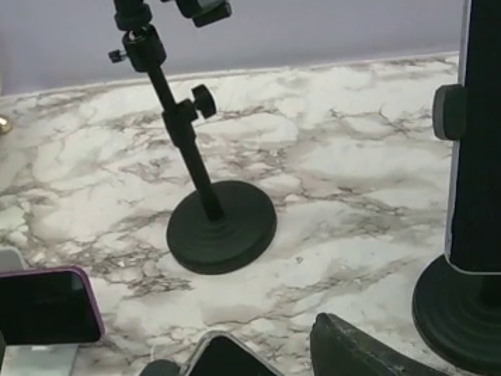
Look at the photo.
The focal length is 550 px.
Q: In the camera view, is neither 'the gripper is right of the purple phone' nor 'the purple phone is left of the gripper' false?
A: Yes.
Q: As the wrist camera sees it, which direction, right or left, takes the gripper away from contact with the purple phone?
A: Right.
